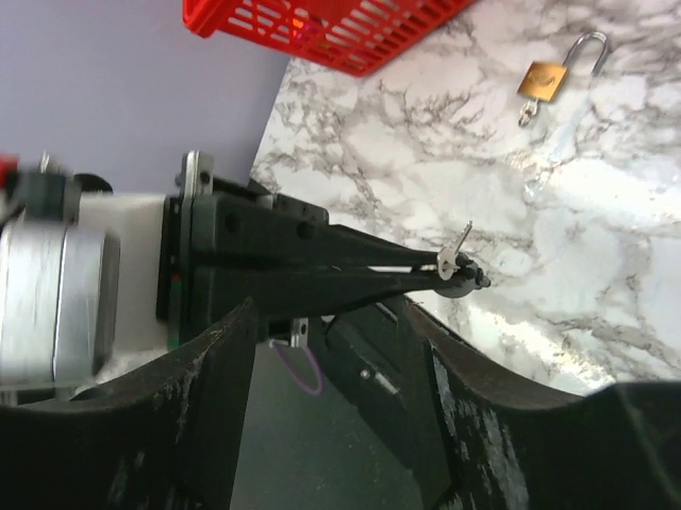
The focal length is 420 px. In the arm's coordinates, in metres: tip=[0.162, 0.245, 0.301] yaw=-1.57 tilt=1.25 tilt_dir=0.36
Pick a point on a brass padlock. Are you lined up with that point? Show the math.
Brass padlock: pixel (543, 82)
Spot straight below the gripper: (589, 330)
Offset right in the image: about -0.003 m
Offset up in the image: about 0.226 m
Image right, in the arm's axes = (cos(yaw), sin(yaw)) = (cos(-1.57), sin(-1.57)) = (0.001, -1.000)
Image up, in the arm's axes = (-sin(yaw), cos(yaw)) = (1.000, 0.001)
Move = offset right * image right + offset up * image up = -0.003 * (0.001, -1.000) + 0.226 * (1.000, 0.001) = (0.226, 0.003) m
Goal = tip + move = (0.162, 0.245) + (0.226, 0.003) = (0.388, 0.248) m
Distance to move = sqrt(0.226^2 + 0.003^2) = 0.226 m
Lined up (within 0.02 m)? 0.226 >= 0.02, so no
